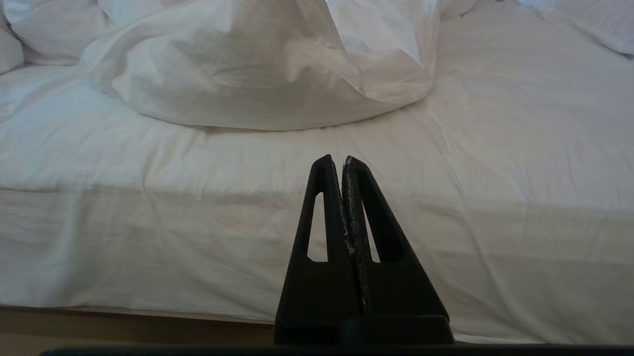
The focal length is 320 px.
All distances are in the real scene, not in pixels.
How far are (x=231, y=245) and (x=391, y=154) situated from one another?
219 millimetres

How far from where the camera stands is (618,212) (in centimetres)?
31.9

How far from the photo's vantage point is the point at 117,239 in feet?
1.34

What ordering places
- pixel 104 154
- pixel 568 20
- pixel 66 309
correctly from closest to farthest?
pixel 104 154
pixel 66 309
pixel 568 20

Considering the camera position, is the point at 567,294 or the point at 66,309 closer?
the point at 567,294

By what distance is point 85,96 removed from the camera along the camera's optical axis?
481 millimetres

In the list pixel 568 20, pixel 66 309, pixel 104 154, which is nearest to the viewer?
pixel 104 154

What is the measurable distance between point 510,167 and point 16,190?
1.924 feet

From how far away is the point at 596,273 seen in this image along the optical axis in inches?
13.40

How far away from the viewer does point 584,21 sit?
26.78 inches

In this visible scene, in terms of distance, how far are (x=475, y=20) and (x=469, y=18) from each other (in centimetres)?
2.9

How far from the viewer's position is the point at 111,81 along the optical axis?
449 millimetres

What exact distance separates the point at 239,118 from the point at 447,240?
0.27m

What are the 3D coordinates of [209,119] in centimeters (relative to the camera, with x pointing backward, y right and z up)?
(-38.7, -13.1, 7.2)

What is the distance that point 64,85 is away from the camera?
51.4 cm

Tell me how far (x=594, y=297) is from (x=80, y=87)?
2.495 ft

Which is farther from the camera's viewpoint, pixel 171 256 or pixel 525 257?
pixel 171 256

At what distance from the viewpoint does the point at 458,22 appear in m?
0.82

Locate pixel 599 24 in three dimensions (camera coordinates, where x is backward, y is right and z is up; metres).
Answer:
(-0.644, 0.570, 0.314)

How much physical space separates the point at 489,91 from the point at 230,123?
0.38m

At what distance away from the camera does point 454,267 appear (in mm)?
358

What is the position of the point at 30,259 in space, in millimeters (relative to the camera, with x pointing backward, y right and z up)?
(-447, -404, -114)

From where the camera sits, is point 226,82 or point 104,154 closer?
point 226,82
